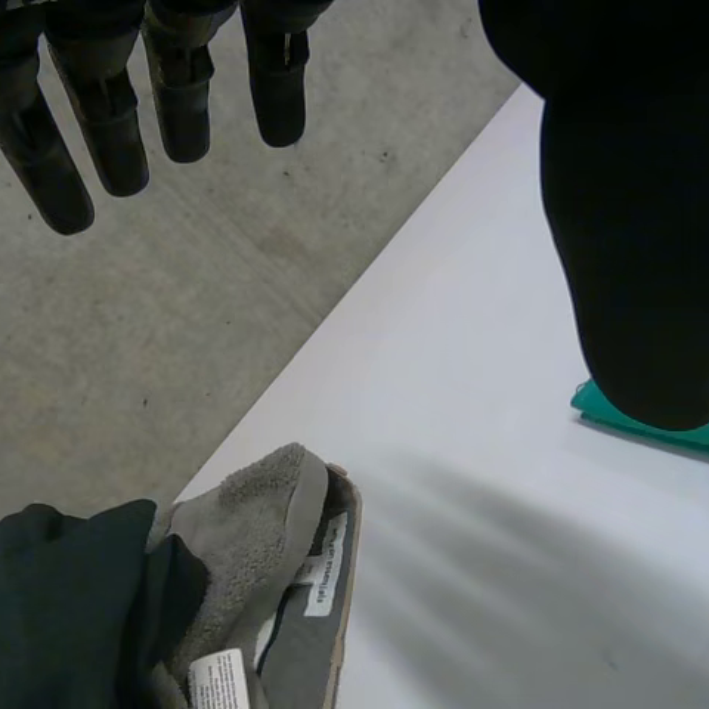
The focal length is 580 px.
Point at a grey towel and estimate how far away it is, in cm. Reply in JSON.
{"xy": [250, 528], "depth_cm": 33.5}
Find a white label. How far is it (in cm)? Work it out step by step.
Pixel: (216, 675)
Endpoints: (189, 686), (244, 678)
Size in the image = √((244 − 189)² + (686 − 678)²) = 56 px
Physical size ≈ 2.7 cm
Depth = focal length × physical size ÷ size in the image = 580 × 2.7 ÷ 56 = 28.0 cm
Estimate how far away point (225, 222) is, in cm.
66.7
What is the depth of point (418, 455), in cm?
36.4
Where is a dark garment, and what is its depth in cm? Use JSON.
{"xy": [62, 616], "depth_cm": 24.1}
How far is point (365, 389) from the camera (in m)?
0.487
